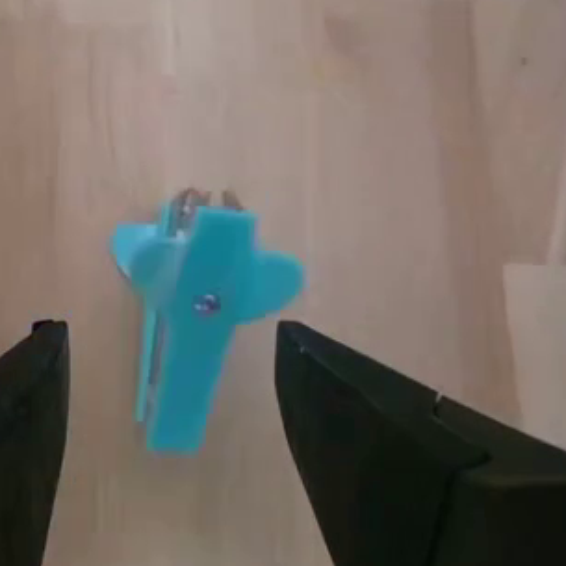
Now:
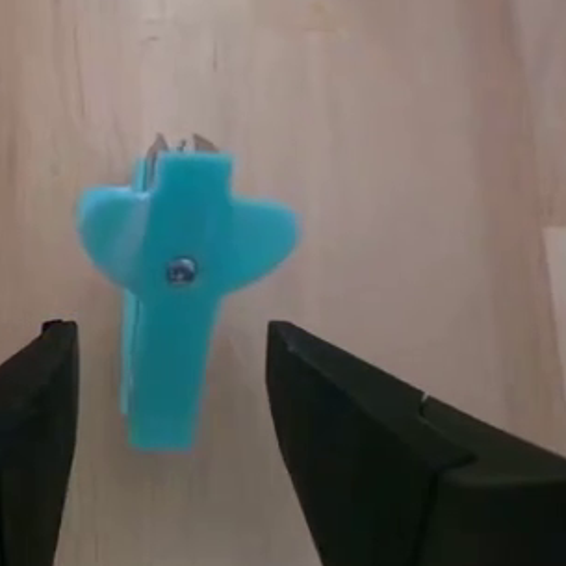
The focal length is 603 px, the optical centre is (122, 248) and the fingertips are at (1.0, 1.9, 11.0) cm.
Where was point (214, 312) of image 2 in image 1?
[231, 336]
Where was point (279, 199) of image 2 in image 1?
[291, 250]
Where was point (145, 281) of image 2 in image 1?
[175, 310]
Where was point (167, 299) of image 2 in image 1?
[192, 325]
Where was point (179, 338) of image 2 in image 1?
[204, 352]
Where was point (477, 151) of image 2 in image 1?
[447, 198]
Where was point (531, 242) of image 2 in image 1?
[492, 275]
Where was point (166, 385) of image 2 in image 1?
[189, 392]
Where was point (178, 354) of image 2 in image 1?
[202, 366]
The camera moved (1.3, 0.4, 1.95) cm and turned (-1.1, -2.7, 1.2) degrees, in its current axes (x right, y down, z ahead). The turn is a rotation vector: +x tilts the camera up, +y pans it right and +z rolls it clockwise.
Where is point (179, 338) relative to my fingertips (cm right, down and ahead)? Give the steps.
In image 1: (204, 352)
Lens distortion: small
Corrected for the turn = (204, 352) rotated by (1.1, 2.7, -1.2) degrees = (235, 339)
Parallax in x = 235 − 179 = 56 px
Pixels from centre = 235 − 122 = 113 px
Depth = (focal length × move right − pixels from centre × move ahead) / parallax = (603 × 1.3 − 113 × 1.95) / 56 = (783.9 − 220.35) / 56 = 563.55 / 56 = 10.1 cm
Right of the camera = (x − centre x) × depth / focal length = (179 − 122) × 10.1 / 603 = 1.0 cm
Down from the camera = (y − centre y) × depth / focal length = (338 − 248) × 10.1 / 603 = 1.5 cm
Offset = (right, down, depth) − fingertips = (1.0, 1.5, 10.1) − (1.0, 1.9, 11.0) = (0.0, -0.4, -0.9) cm
Between the fingers? yes
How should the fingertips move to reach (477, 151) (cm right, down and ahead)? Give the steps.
In image 1: (447, 198)
Lens distortion: small
Corrected for the turn = (447, 198) rotated by (1.1, 2.7, -1.2) degrees = (484, 177)
Parallax in y = 177 − 151 = 26 px
Pixels from centre = 177 − 248 = -71 px
Depth = (focal length × move down − pixels from centre × move ahead) / parallax = (603 × 0.4 − (-71) × 1.95) / 26 = (241.2 − (-138.45)) / 26 = 379.65 / 26 = 14.6 cm
Right of the camera = (x − centre x) × depth / focal length = (477 − 122) × 14.6 / 603 = 8.6 cm
Down from the camera = (y − centre y) × depth / focal length = (151 − 248) × 14.6 / 603 = -2.3 cm
Offset = (right, down, depth) − fingertips = (8.6, -2.3, 14.6) − (1.0, 1.9, 11.0) = (7.6, -4.2, 3.6) cm
Between the fingers? no
